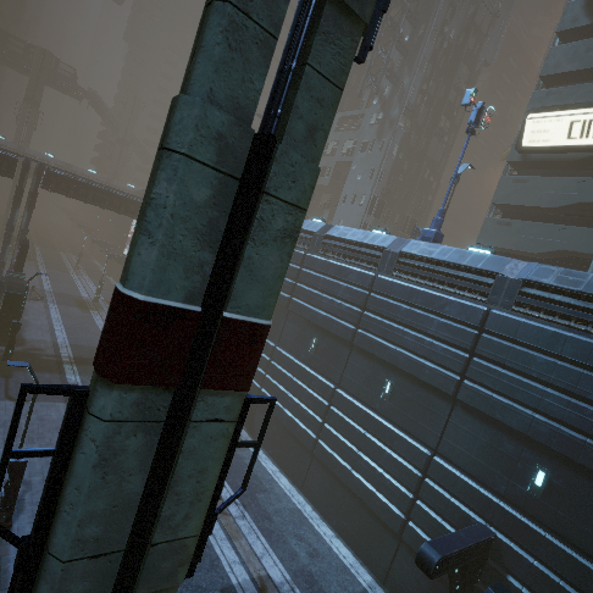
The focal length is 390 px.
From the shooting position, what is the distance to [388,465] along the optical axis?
1602 cm

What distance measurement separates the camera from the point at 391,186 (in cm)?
4251

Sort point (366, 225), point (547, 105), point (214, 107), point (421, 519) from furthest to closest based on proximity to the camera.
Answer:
point (366, 225)
point (547, 105)
point (421, 519)
point (214, 107)

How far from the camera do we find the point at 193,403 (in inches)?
214

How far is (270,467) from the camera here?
21469 millimetres

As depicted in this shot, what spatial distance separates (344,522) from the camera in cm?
1742

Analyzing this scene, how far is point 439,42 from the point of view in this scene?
41274mm

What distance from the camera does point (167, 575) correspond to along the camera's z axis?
241 inches

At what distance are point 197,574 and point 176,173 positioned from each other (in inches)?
557

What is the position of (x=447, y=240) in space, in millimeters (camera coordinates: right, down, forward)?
(29655, -10774, 75415)

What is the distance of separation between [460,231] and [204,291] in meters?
80.5

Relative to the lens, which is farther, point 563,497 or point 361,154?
point 361,154

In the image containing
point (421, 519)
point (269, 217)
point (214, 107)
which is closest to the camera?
point (214, 107)

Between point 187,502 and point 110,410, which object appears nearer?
point 110,410

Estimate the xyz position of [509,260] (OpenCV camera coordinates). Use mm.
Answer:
(8346, -1390, 14887)

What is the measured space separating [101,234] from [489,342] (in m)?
72.6

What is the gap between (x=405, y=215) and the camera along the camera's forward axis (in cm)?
4458

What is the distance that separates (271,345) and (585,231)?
19941mm

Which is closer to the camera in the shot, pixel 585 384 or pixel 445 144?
pixel 585 384

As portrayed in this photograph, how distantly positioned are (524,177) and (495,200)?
2.18 meters

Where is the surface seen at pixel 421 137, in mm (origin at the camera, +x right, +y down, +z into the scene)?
(14377, -18115, 44548)

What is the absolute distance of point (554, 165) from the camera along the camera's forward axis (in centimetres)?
2505

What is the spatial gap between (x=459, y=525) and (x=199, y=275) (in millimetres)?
13605
